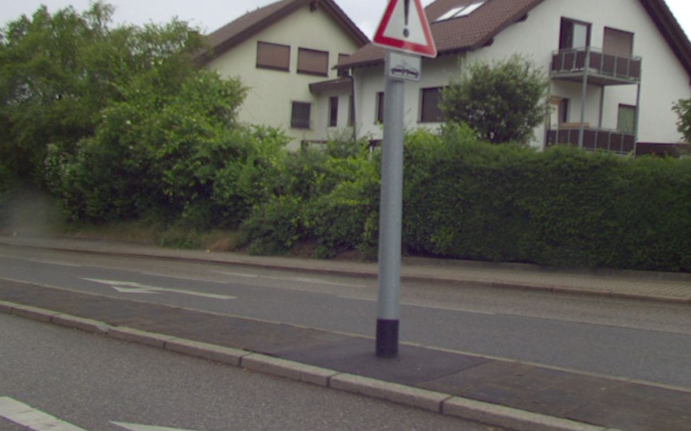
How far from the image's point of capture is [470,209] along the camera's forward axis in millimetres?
16424

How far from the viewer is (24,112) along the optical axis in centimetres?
3120

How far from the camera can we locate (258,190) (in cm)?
2300

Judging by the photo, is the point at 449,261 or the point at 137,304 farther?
the point at 449,261

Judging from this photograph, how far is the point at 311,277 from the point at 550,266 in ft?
17.0

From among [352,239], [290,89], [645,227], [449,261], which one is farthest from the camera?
[290,89]

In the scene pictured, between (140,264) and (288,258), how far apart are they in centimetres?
413

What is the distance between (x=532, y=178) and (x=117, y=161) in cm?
1614

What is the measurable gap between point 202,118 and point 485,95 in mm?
10325

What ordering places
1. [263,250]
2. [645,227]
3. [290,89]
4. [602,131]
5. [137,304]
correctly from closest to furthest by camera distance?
[137,304] → [645,227] → [263,250] → [602,131] → [290,89]

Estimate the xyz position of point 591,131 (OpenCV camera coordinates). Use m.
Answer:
(9.22, -3.05, 27.27)

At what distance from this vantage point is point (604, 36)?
30.2 m

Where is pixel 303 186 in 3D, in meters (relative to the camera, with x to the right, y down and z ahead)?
(-1.18, -0.78, 21.02)

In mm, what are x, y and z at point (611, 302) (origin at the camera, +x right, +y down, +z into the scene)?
(4274, 1363, 11780)

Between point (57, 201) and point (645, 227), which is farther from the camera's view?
point (57, 201)

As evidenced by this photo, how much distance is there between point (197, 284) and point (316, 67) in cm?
2856

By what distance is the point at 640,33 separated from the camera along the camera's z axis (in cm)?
3104

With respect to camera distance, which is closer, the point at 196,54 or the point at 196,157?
the point at 196,157

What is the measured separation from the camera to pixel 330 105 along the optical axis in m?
40.3

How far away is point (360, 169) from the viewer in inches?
834

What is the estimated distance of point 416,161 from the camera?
18.0 metres

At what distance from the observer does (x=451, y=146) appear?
17.5 meters

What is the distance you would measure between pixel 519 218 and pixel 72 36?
24.7 m
